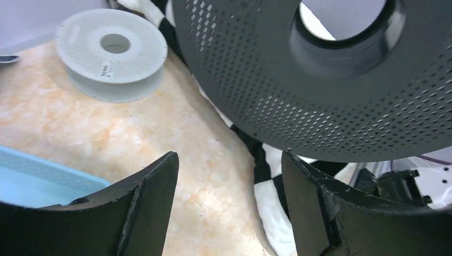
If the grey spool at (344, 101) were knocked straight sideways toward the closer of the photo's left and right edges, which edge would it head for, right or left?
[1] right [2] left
[1]
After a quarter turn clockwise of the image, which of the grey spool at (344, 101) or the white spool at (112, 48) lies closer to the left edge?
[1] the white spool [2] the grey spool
[2]
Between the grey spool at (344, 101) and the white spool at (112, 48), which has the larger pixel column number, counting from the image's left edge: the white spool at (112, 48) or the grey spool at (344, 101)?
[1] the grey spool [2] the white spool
[1]
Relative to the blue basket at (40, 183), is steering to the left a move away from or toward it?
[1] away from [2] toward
[2]
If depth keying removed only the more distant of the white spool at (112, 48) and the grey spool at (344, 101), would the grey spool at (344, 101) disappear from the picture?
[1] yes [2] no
[2]
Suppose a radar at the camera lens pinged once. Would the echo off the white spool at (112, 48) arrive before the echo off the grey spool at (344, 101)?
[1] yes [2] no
[2]
